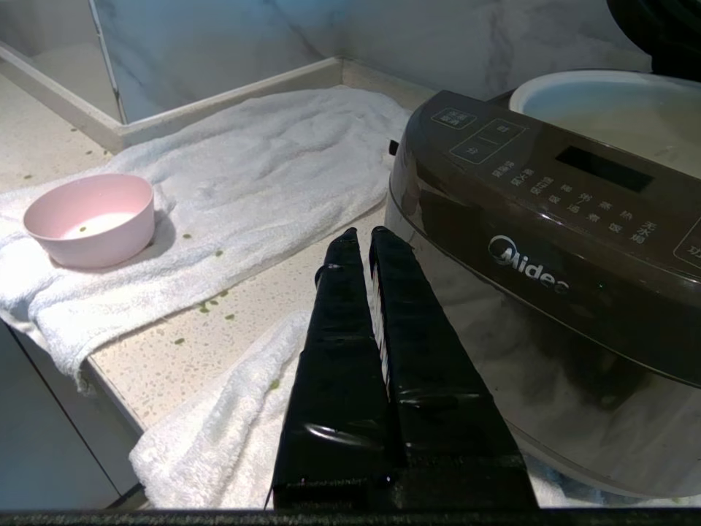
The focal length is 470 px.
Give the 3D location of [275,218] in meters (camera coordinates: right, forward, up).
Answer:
(-0.082, 0.510, 0.048)

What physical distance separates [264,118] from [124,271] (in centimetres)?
34.9

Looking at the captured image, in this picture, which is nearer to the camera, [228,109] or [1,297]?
[1,297]

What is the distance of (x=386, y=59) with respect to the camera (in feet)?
2.52

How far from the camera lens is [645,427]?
20.9cm

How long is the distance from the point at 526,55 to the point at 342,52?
0.32 metres

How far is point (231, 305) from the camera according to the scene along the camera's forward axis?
41.8cm

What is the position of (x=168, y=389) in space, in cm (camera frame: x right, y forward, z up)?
(-13.9, 35.1, -9.6)

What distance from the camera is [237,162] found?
1.957ft

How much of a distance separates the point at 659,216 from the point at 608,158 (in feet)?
0.15

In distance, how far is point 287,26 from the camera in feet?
2.31

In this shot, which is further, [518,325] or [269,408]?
[269,408]

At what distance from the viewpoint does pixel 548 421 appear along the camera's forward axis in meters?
0.24

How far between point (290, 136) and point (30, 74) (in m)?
0.42

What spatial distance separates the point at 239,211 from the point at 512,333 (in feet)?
1.19

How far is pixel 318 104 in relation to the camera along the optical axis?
72.3cm

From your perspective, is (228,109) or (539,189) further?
(228,109)

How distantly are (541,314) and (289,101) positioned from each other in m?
0.60

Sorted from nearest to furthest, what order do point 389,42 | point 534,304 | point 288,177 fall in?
point 534,304 < point 288,177 < point 389,42

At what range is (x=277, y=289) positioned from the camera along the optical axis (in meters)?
0.43

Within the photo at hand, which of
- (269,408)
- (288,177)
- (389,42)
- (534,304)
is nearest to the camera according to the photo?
(534,304)

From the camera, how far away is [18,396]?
0.67 meters

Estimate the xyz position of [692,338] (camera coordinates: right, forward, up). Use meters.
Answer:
(0.126, 0.177, -0.028)
